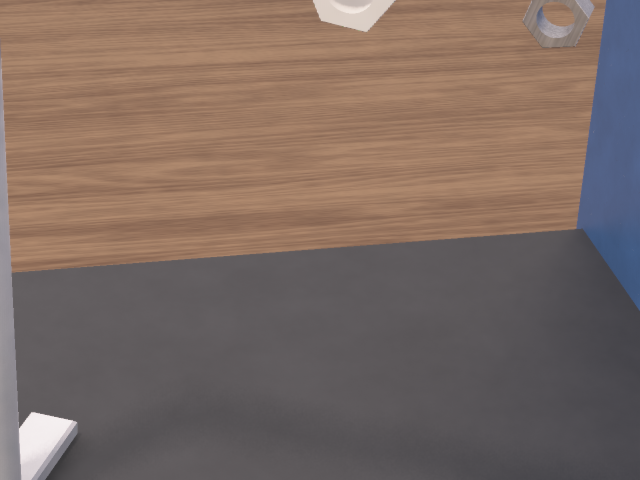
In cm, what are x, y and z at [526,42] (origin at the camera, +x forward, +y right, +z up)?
(379.8, 43.1, 41.2)

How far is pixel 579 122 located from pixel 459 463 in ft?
8.027

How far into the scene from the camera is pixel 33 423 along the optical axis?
3.584 feet

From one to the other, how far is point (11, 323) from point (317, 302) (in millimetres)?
319

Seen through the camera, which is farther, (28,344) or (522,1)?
(522,1)

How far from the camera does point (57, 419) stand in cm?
109.7

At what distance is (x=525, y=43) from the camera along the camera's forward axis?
379.4 centimetres

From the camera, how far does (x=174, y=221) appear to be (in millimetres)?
3083

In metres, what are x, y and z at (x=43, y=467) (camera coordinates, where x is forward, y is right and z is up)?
(1.058, -0.161, -0.132)

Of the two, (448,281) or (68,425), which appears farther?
(448,281)

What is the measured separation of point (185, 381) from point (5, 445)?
0.179 meters

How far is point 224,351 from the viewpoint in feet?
3.904

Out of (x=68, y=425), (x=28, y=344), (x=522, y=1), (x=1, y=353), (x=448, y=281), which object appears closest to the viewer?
(x=1, y=353)

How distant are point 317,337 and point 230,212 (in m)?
1.919

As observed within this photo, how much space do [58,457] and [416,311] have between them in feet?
0.941

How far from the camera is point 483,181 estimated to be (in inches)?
128.21

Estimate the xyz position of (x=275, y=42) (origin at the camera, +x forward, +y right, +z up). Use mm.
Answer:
(3742, -91, 406)

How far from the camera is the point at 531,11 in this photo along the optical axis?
2.592ft

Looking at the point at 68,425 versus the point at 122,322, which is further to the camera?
the point at 122,322

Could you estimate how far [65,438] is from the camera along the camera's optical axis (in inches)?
42.67

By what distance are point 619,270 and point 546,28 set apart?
1.688ft

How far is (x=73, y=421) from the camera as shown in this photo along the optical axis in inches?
43.17

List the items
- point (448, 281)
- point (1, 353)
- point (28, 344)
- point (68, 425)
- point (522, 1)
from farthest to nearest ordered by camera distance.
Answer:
point (522, 1) → point (448, 281) → point (28, 344) → point (68, 425) → point (1, 353)
